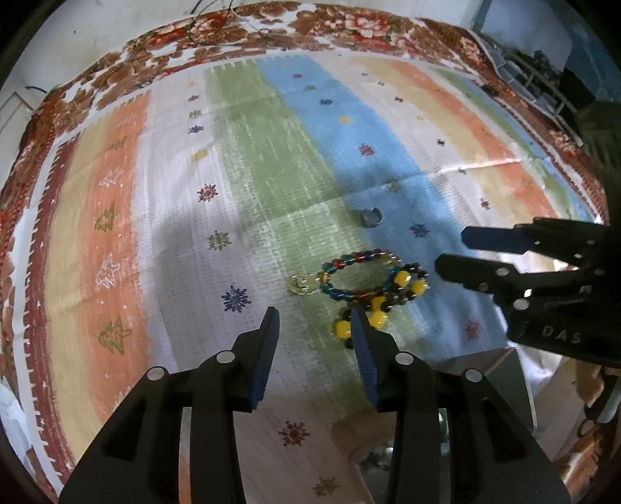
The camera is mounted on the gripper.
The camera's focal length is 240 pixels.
Question: Which is more close to camera, the spot at (x=428, y=331) or the spot at (x=289, y=102)? Answer in a sentence.
Answer: Comparing the spot at (x=428, y=331) with the spot at (x=289, y=102), the nearer to the camera is the spot at (x=428, y=331).

Question: Depth ordering question: the spot at (x=436, y=94) in front of the spot at (x=421, y=353) relative to the camera? Answer yes or no.
Answer: no

Question: how far the spot at (x=354, y=426) from the spot at (x=289, y=102)
Answer in a sentence.
Answer: The direct distance between the spot at (x=354, y=426) and the spot at (x=289, y=102) works out to 39.7 cm.

Question: Along the viewing direction, how far away is the spot at (x=354, y=426)? Answer in a sentence.
Answer: The distance between the lens and the spot at (x=354, y=426) is 15.3 cm.

